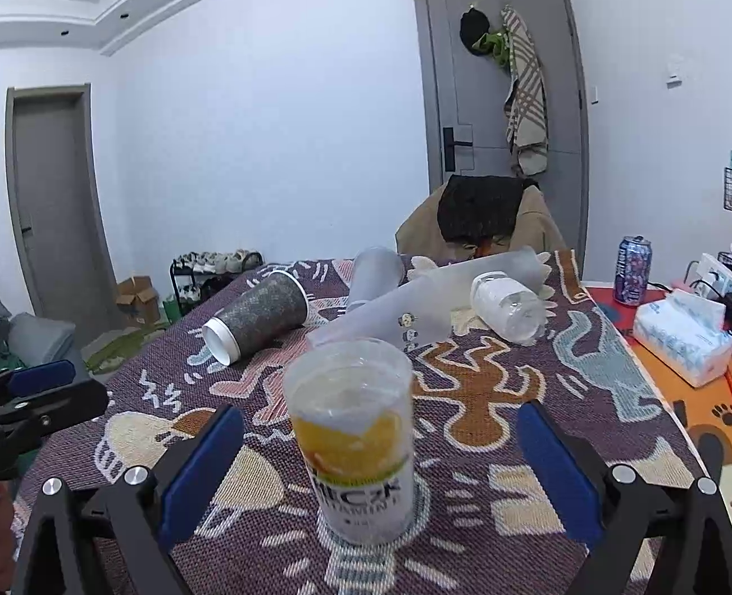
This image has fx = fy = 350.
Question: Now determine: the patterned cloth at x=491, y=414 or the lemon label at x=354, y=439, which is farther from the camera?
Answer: patterned cloth

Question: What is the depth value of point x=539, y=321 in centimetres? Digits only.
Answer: 39.1

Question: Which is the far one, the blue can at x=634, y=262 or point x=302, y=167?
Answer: point x=302, y=167

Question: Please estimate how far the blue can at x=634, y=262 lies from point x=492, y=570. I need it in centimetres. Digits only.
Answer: 52.1

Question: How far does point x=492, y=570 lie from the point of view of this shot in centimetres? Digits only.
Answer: 15.7

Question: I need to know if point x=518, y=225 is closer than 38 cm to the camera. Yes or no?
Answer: No.

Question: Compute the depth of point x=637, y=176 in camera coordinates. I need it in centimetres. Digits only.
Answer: 103.2

